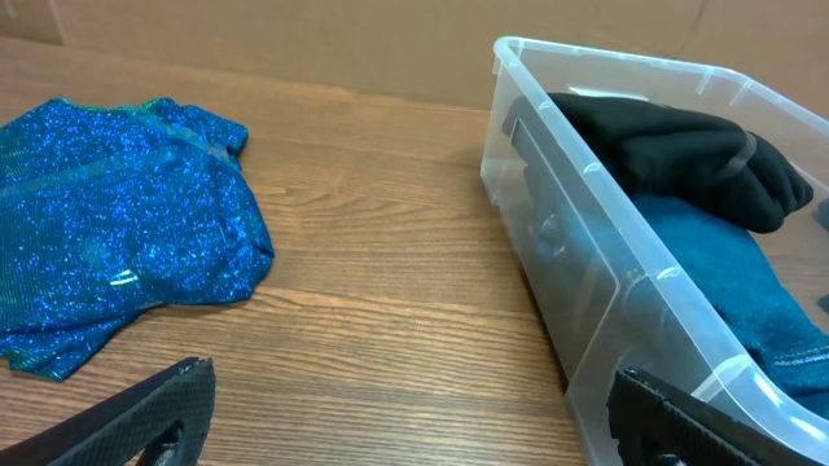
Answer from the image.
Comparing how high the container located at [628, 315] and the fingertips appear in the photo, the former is higher.
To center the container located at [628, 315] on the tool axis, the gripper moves 4.1 in right and 2.1 in down.
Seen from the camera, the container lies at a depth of 8.0 in.
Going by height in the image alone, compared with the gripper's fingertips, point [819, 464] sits lower.
